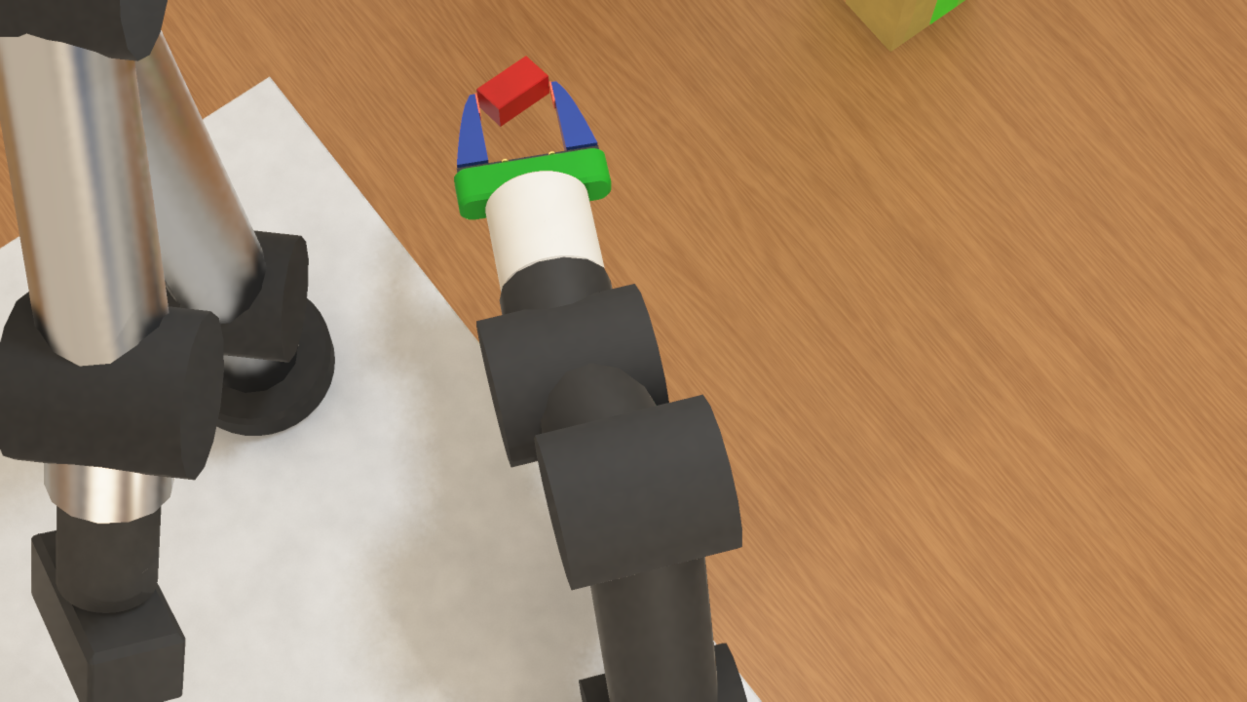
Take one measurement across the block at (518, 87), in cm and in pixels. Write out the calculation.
Real span ≈ 5.2 cm
Edges: (484, 110), (542, 71)
Span in pixels = √((542 - 484)² + (110 - 71)²) = 70 px
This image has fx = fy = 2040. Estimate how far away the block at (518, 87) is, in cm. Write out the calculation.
Distance = focal length · real span / span in pixels = 2040 · 5.2 / 70 = 151.5 cm
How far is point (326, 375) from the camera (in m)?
1.637
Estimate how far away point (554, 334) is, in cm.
132.8
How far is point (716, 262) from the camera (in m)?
2.615
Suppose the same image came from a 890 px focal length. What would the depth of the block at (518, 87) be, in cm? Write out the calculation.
Distance = focal length · real span / span in pixels = 890 · 5.2 / 70 = 66.1 cm
